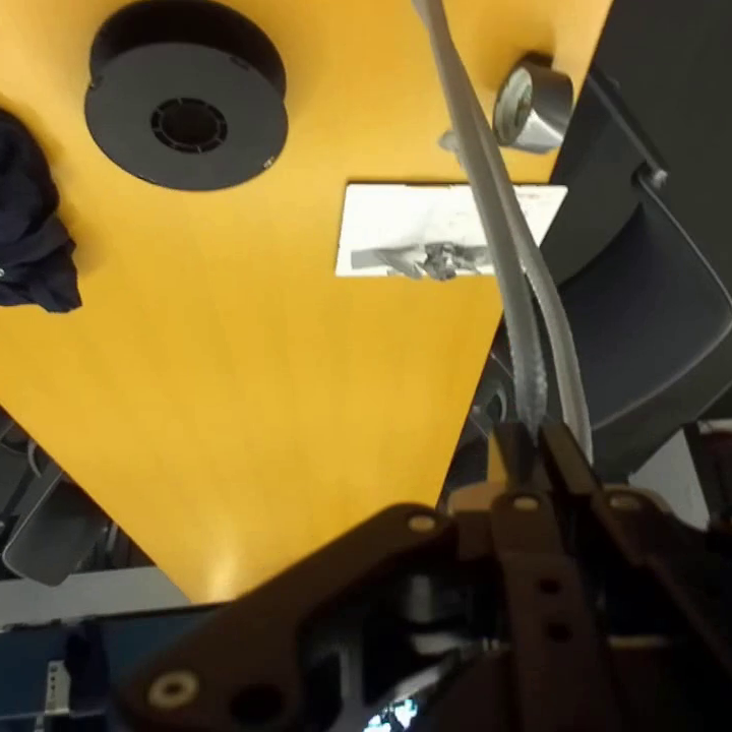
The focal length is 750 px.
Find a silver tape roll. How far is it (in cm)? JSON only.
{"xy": [547, 109], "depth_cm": 78.4}
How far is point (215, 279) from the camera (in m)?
1.115
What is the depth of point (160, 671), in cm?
8.8
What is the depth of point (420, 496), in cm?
219.6
